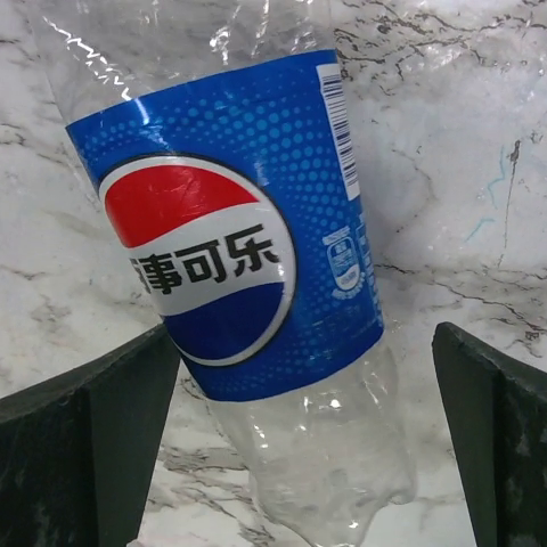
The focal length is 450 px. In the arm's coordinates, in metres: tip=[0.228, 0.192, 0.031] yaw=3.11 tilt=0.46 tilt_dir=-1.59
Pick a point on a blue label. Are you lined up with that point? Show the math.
Blue label: pixel (223, 176)
Going straight down, the gripper lands at: (307, 306)
Gap right in the picture ≈ -0.014 m
Gap up in the picture ≈ 0.060 m
Picture right, in the arm's axes = (cos(yaw), sin(yaw)) = (cos(3.11), sin(3.11)) = (-1.000, 0.032)
Picture up, in the arm's axes = (-sin(yaw), cos(yaw)) = (-0.032, -1.000)
Move = gap right × picture right + gap up × picture up = -0.014 × (-1.000, 0.032) + 0.060 × (-0.032, -1.000) = (0.012, -0.060) m
New position = tip + move = (0.228, 0.192) + (0.012, -0.060) = (0.240, 0.132) m
Distance to move = √(0.012² + (-0.060)²) = 0.061 m
Lined up (within 0.02 m)? 0.061 ≥ 0.02, so no
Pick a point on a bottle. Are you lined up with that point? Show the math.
Bottle: pixel (203, 111)
Going straight down, the gripper lands at: (307, 306)
Gap right in the picture ≈ -0.016 m
Gap up in the picture ≈ 0.073 m
Picture right, in the arm's axes = (cos(yaw), sin(yaw)) = (cos(3.11), sin(3.11)) = (-1.000, 0.032)
Picture up, in the arm's axes = (-sin(yaw), cos(yaw)) = (-0.032, -1.000)
Move = gap right × picture right + gap up × picture up = -0.016 × (-1.000, 0.032) + 0.073 × (-0.032, -1.000) = (0.014, -0.074) m
New position = tip + move = (0.228, 0.192) + (0.014, -0.074) = (0.242, 0.118) m
Distance to move = √(0.014² + (-0.074)²) = 0.075 m
Lined up (within 0.02 m)? 0.075 ≥ 0.02, so no
